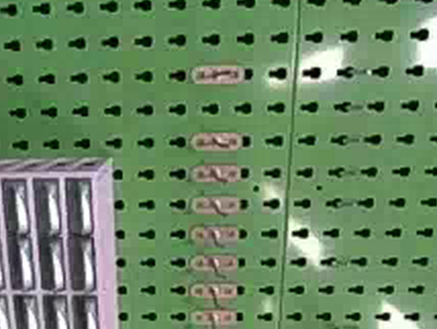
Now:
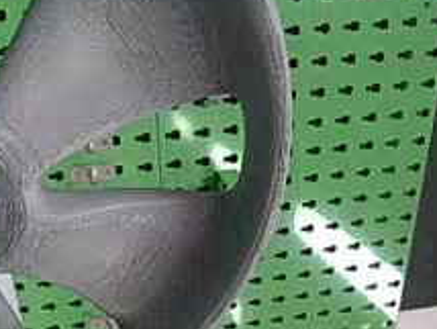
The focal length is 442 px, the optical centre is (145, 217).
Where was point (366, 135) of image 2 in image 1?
out of view
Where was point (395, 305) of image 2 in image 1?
out of view
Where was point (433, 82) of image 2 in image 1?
out of view
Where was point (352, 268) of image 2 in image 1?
out of view
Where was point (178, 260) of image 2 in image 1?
out of view
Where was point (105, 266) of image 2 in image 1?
out of view
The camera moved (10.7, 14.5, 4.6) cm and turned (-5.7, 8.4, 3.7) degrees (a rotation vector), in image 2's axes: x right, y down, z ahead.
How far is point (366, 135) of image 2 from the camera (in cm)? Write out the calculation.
Same point in image 1: out of view, so can't triangulate
Estimated depth ≈ 77.2 cm
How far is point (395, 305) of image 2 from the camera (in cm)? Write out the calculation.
Same point in image 1: out of view, so can't triangulate
Estimated depth ≈ 92.3 cm
